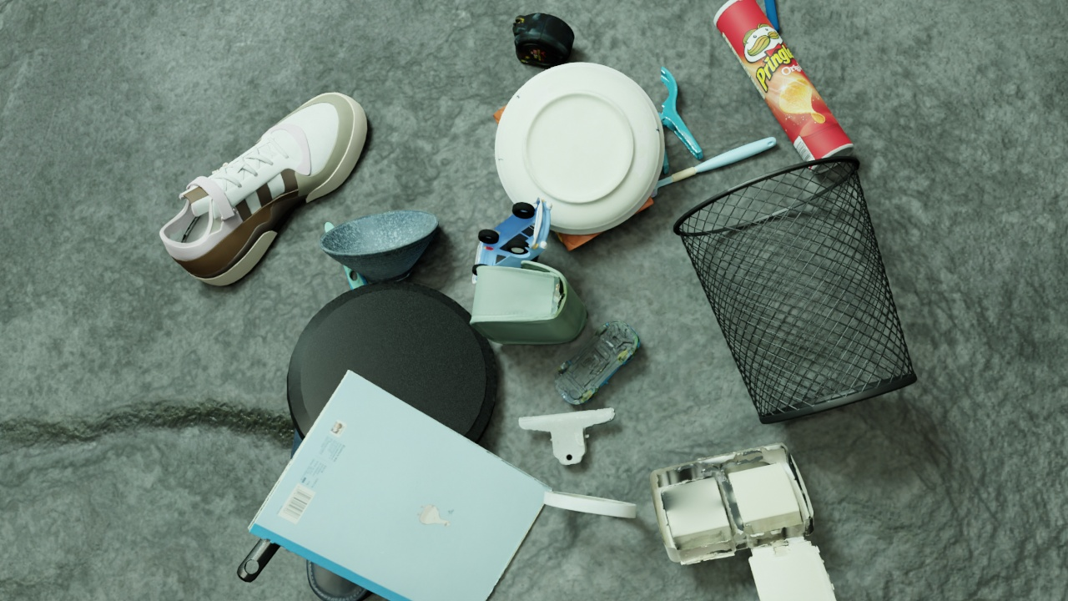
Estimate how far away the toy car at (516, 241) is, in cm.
82.9
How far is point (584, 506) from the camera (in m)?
0.761
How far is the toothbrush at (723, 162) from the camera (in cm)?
86.3
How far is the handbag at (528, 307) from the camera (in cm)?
81.3
